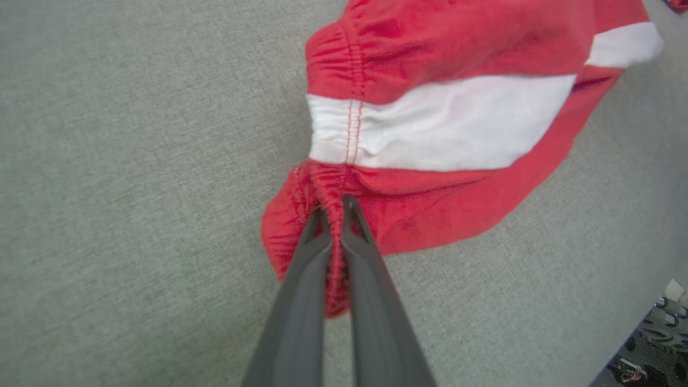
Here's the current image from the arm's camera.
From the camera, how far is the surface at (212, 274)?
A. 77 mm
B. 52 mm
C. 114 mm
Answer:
C.
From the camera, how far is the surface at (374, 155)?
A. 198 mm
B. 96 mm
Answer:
B.
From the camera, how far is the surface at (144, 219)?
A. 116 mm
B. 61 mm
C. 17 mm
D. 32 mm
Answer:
A.
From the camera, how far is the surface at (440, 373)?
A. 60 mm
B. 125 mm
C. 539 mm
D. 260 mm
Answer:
B.
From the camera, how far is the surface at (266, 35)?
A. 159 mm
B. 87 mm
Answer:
A.
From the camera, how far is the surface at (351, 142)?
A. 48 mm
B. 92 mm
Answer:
B.
